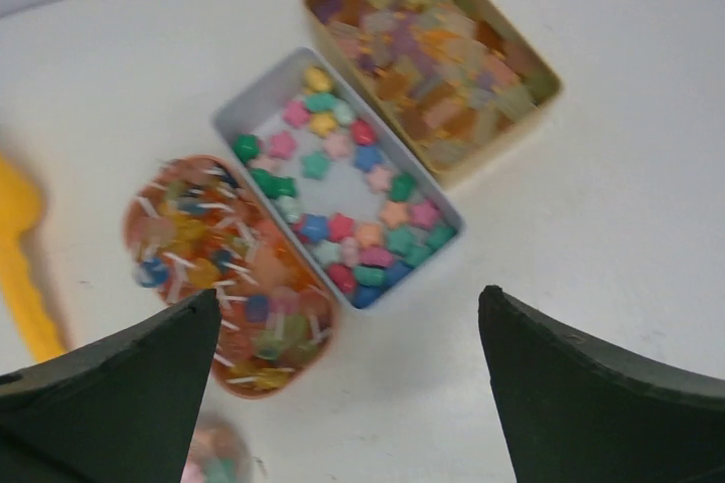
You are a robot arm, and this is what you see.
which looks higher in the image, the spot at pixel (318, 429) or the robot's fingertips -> the robot's fingertips
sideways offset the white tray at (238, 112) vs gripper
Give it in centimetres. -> 8.7 to the left
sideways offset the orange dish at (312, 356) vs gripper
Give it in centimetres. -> 2.7 to the left
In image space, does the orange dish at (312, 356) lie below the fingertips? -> yes
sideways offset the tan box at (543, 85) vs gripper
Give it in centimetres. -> 14.3 to the right
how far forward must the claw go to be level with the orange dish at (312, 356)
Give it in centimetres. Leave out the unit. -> 5.5
